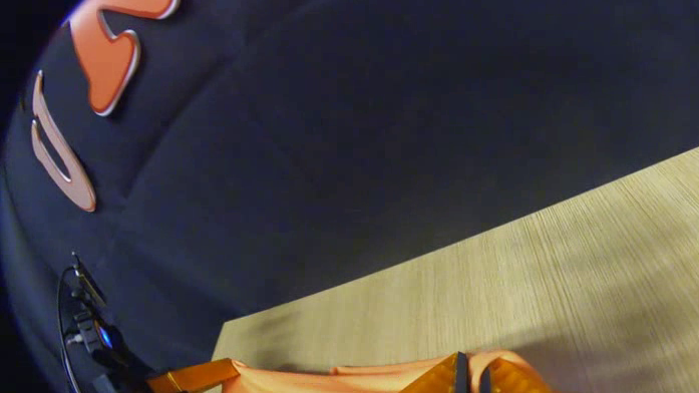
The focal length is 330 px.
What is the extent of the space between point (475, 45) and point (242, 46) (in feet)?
0.542

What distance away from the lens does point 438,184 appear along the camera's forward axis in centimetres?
28.3

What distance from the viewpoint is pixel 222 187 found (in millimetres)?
325

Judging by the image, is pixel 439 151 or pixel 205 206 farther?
pixel 205 206

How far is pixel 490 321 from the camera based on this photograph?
238 mm

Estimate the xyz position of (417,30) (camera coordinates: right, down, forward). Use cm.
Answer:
(3.3, -12.2, 18.1)

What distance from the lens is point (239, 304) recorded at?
54.5 cm

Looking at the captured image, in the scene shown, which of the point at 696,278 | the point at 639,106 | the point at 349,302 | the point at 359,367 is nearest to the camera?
the point at 696,278

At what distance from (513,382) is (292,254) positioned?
13.09 inches

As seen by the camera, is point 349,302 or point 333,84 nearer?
point 333,84

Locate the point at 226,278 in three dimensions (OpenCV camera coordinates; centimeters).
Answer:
(-20.7, 13.6, 47.7)

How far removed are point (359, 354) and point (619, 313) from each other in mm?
263

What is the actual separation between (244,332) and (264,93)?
490mm

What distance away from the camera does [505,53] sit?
0.590 feet

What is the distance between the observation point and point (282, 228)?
0.360 meters

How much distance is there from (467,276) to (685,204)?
0.235 m

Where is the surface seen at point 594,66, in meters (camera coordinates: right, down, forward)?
(0.163, -0.115, 0.166)

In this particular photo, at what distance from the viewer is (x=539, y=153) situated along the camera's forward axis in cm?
23.8

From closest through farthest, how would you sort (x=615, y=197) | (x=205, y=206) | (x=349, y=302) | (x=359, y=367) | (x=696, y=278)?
(x=696, y=278), (x=615, y=197), (x=359, y=367), (x=205, y=206), (x=349, y=302)

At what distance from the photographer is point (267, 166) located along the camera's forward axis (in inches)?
11.58

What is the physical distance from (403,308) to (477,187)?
165 mm

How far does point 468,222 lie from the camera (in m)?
0.316
